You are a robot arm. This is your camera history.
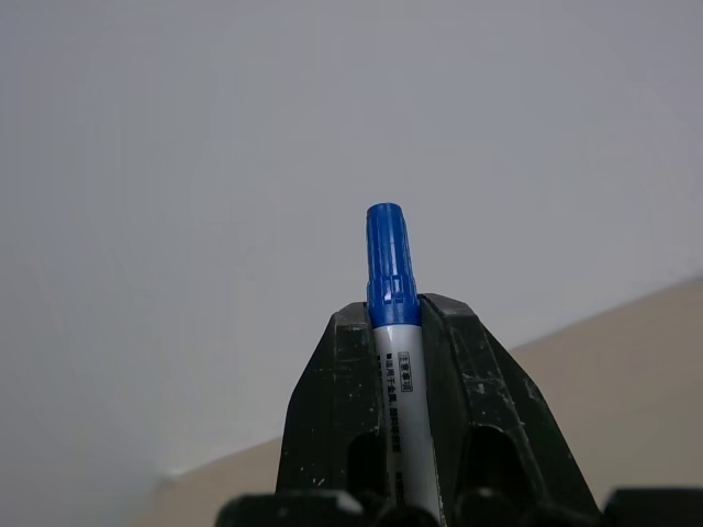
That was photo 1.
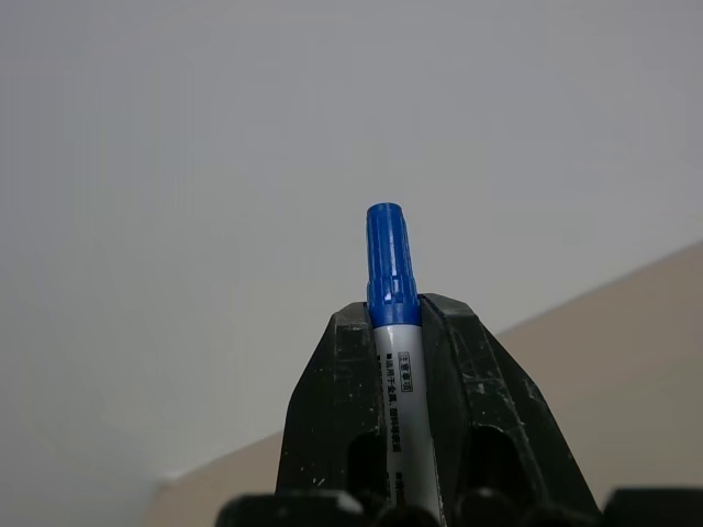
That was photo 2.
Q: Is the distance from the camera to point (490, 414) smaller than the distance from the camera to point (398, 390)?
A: yes
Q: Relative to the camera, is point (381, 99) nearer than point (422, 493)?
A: no
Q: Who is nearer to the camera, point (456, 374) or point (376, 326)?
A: point (456, 374)
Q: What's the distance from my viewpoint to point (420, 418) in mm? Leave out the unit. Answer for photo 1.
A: 82
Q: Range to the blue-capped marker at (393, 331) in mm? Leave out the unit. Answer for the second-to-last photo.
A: 92
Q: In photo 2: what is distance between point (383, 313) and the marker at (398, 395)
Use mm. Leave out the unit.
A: 19
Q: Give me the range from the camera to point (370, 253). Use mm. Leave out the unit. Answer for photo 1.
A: 107
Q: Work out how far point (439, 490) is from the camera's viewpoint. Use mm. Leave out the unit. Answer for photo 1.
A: 76
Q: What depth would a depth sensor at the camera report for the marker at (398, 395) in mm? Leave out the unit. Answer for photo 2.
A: 85
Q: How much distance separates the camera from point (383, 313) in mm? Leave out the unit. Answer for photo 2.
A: 96
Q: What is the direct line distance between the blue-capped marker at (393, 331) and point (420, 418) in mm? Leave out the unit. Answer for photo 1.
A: 19
